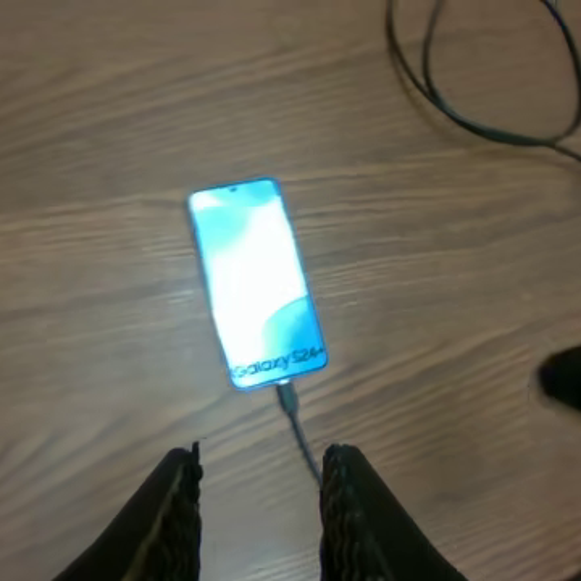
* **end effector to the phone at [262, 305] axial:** 28 centimetres.
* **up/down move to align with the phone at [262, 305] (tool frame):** 11 centimetres down.
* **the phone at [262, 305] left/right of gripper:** Right.
